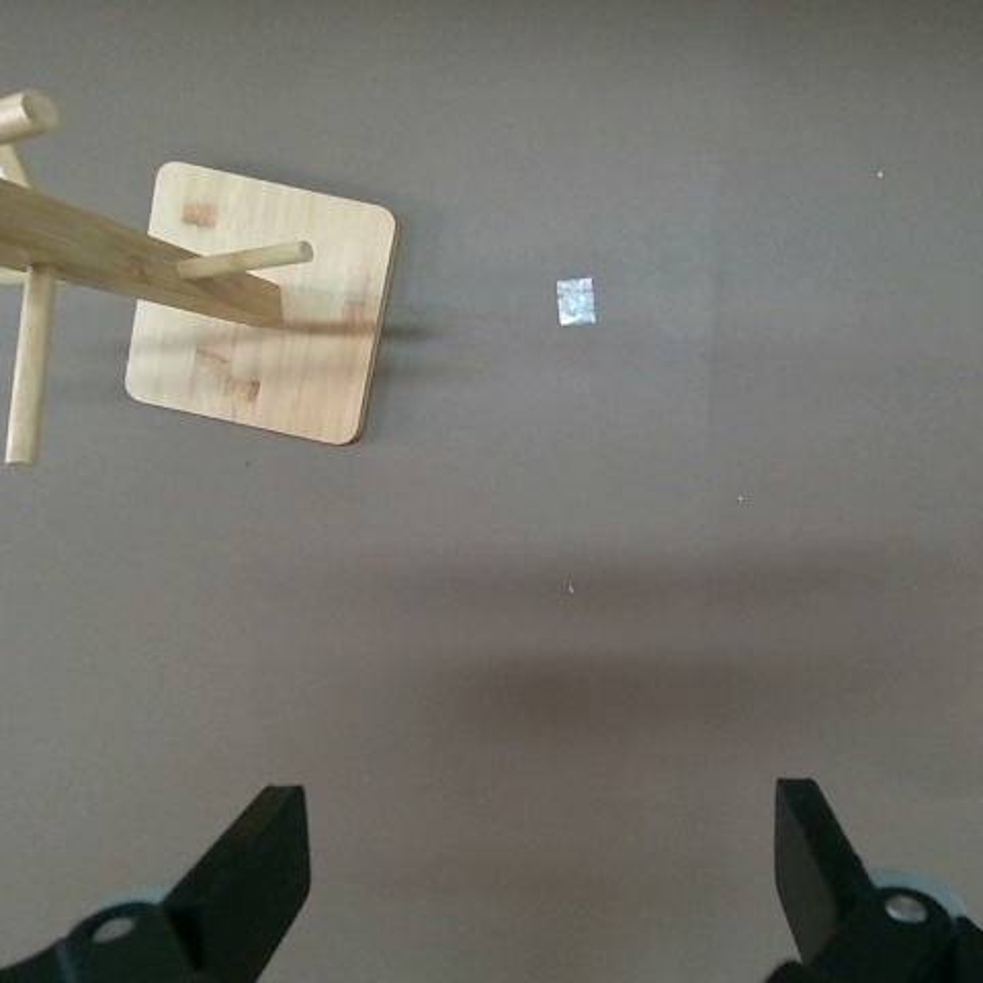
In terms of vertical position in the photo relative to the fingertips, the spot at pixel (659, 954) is further down.
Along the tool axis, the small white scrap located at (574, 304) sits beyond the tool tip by 380 millimeters.
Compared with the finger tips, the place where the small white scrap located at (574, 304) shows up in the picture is higher.
